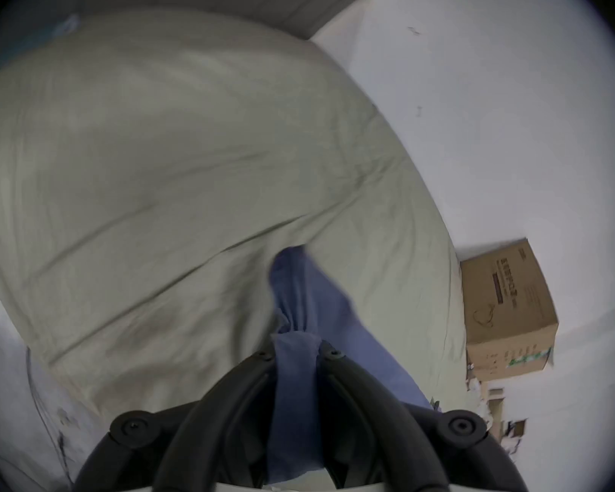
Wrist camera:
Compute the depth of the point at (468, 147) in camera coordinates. 78.2 cm
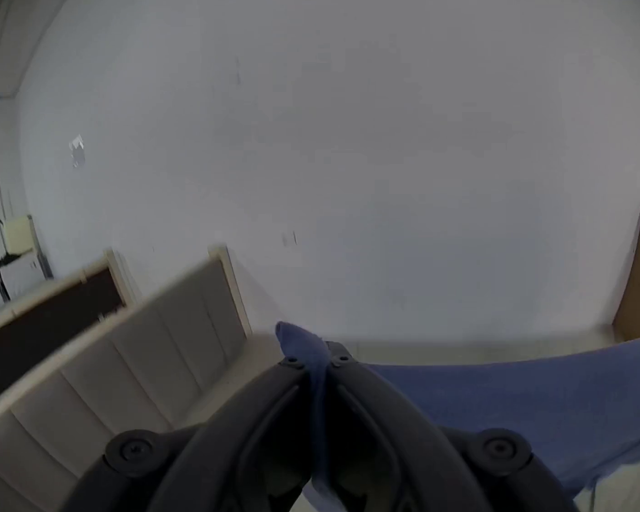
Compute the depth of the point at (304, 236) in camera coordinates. 80.2 cm
